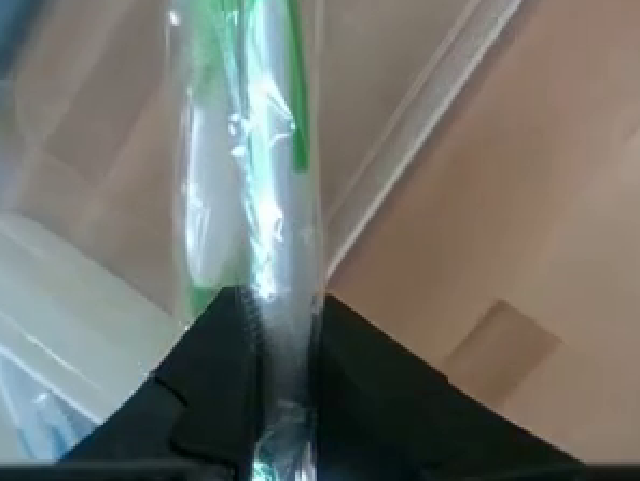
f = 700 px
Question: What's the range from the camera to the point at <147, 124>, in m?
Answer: 0.232 m.

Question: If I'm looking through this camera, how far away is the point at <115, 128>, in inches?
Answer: I'd estimate 9.1 in.

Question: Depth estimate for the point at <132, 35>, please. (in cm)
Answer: About 22.3 cm.

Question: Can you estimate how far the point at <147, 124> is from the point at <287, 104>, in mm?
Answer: Straight line: 160 mm.

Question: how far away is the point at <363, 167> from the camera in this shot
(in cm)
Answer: It's about 22.7 cm away.

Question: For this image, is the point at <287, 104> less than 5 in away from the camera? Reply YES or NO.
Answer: YES

